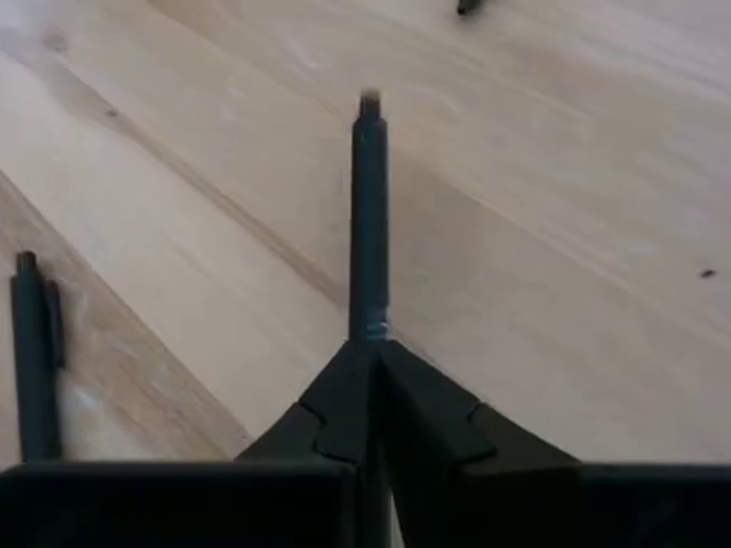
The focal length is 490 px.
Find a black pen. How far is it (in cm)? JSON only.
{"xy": [35, 297], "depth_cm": 15.2}
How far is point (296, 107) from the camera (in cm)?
17.4
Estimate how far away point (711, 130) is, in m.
0.147
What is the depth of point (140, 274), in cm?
15.5
